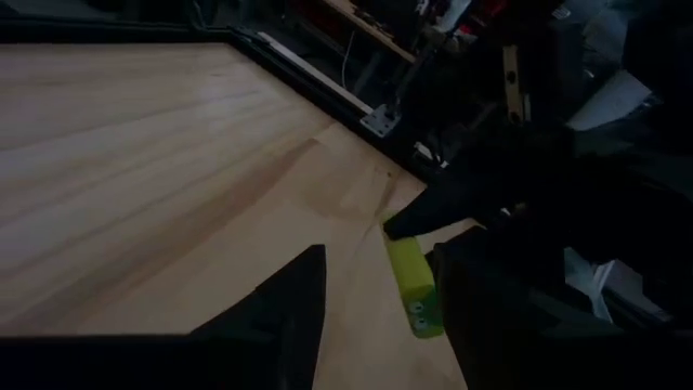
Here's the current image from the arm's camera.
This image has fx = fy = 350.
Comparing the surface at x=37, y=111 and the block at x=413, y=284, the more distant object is the surface at x=37, y=111.
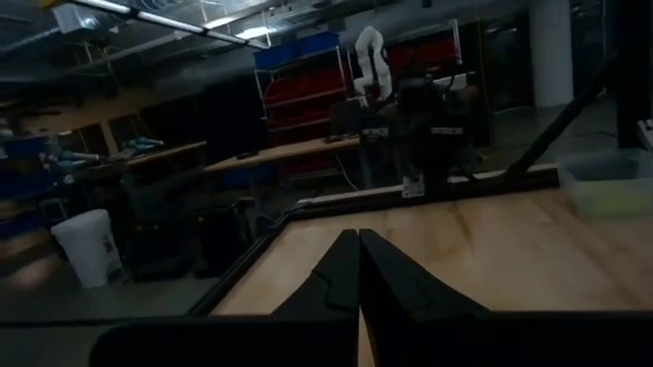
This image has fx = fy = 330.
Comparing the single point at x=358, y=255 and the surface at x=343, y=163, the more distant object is the surface at x=343, y=163.
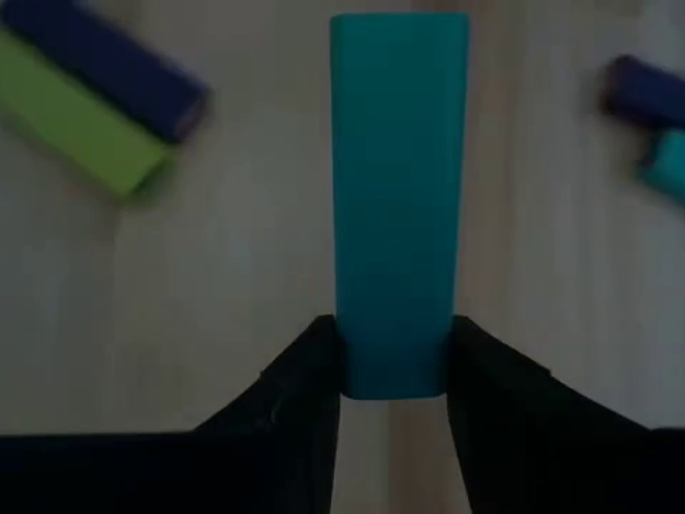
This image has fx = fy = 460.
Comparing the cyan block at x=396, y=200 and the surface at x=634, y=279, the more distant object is the surface at x=634, y=279.
